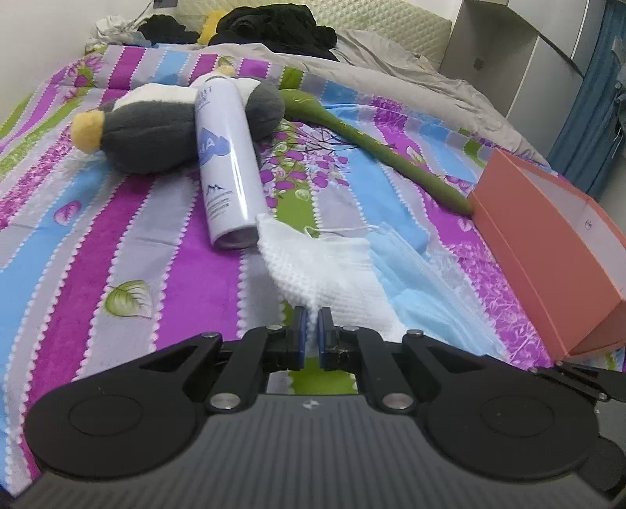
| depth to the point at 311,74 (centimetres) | 60.9 |
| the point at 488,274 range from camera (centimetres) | 32.8 |
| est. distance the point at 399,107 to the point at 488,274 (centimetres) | 49.4 |
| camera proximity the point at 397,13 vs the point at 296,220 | point at 296,220 |
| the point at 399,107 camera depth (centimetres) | 64.6 |
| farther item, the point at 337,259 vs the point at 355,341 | point at 337,259 |
